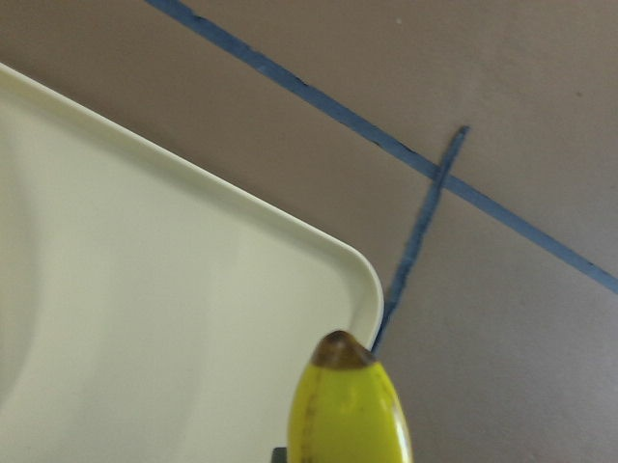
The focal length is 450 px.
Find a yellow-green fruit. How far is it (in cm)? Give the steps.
Location: (346, 417)
Opposite edges: (294, 396), (397, 396)
Apparent size = 397 - 294 = 103 px
Real size: about 2.7 cm
Depth = focal length * real size / apparent size = 450 * 2.7 / 103 = 11.8 cm
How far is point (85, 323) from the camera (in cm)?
21.4
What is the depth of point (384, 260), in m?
0.268
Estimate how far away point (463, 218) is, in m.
0.287
